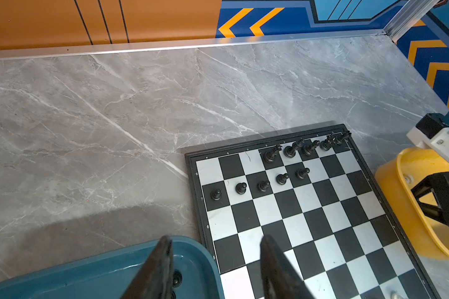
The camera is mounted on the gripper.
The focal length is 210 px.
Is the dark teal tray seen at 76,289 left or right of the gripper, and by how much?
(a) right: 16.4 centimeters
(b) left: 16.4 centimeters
b
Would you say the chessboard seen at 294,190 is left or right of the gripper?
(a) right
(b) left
a
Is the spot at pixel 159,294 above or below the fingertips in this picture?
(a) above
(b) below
b
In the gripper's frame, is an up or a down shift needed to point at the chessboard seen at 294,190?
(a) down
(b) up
a
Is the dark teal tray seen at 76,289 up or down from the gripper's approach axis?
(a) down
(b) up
a
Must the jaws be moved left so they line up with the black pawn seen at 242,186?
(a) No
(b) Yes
a
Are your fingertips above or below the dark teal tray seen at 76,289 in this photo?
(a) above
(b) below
a
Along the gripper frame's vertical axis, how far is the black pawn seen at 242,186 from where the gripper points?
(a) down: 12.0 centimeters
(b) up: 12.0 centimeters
a
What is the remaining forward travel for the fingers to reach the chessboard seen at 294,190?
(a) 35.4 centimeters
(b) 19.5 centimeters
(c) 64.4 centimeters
b
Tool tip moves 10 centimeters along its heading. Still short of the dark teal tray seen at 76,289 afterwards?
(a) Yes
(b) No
b
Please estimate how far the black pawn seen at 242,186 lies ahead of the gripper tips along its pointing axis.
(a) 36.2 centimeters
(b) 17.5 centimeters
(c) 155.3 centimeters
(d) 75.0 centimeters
b
